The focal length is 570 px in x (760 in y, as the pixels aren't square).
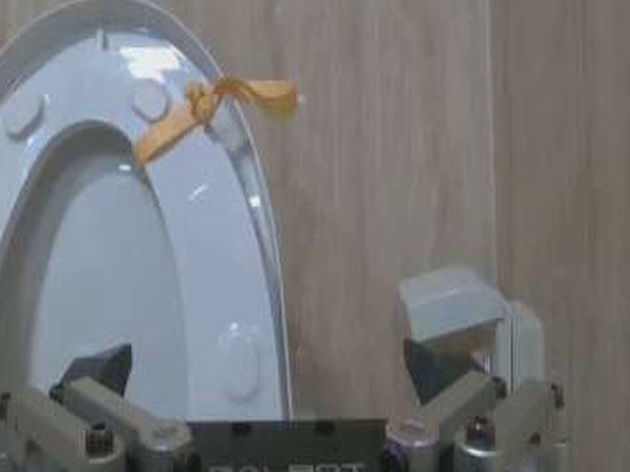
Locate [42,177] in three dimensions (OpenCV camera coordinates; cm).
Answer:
(-27.4, -4.4, 53.2)

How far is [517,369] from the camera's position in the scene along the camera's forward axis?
648 millimetres

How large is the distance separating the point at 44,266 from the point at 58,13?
202mm

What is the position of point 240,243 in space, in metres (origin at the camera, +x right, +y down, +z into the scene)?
(-0.068, 0.004, 0.497)

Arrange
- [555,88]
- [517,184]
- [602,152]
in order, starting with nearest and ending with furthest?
[602,152] → [555,88] → [517,184]

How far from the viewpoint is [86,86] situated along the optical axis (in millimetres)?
532

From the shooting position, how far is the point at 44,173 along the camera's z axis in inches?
20.97

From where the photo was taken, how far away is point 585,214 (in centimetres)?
56.6

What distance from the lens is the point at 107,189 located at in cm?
55.6

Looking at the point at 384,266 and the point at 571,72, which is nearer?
the point at 571,72

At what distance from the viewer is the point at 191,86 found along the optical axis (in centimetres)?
51.8

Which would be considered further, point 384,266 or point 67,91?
point 384,266

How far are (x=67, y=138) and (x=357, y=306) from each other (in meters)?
0.445

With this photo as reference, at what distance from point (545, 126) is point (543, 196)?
59 millimetres

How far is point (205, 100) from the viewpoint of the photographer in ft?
1.673

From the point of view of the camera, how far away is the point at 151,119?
52.0 cm

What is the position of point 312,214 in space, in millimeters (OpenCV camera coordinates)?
(-7, -26, 812)

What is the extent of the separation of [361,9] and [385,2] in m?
0.035

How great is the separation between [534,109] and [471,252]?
7.56 inches

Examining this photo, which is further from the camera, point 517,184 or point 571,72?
point 517,184

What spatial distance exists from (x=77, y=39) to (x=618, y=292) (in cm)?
55.2

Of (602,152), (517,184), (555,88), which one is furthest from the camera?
(517,184)

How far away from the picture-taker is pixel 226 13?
79.3 centimetres
